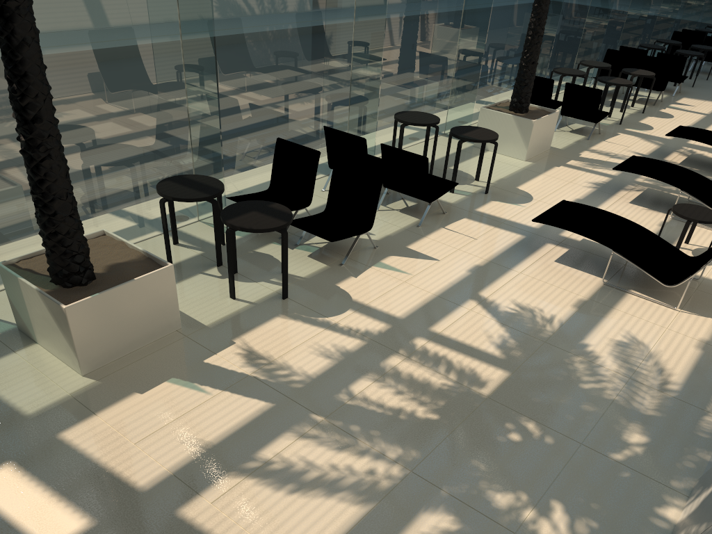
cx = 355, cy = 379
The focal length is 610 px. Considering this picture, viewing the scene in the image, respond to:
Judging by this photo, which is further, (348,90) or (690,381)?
(348,90)

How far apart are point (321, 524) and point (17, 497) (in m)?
1.97

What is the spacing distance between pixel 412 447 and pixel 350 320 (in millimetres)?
1770

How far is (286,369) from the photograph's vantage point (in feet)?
16.9

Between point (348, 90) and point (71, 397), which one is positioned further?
point (348, 90)

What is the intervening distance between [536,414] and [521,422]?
7.2 inches

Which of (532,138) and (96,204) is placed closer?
(96,204)

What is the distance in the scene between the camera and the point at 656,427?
16.0 feet

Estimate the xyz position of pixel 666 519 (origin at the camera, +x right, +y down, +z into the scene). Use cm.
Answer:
(211, 95, 413)

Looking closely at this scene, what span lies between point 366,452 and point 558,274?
12.4ft

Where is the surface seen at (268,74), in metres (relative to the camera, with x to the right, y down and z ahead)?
(-1.05, -3.66, 7.28)

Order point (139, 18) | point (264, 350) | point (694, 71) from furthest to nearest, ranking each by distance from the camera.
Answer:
point (694, 71), point (139, 18), point (264, 350)

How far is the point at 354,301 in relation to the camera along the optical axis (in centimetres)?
614

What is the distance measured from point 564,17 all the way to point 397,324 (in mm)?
10779

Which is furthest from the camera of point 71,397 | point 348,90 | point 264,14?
point 348,90

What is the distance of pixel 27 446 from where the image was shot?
4263 millimetres

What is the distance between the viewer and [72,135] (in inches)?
226

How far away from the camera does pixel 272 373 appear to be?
5.11 meters

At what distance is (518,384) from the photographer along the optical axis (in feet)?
17.1

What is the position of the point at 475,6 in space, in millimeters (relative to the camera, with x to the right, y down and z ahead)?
(1920, -5974, 9703)

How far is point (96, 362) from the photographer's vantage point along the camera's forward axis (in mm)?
4954

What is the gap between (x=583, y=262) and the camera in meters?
7.21

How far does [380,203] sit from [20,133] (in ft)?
15.5
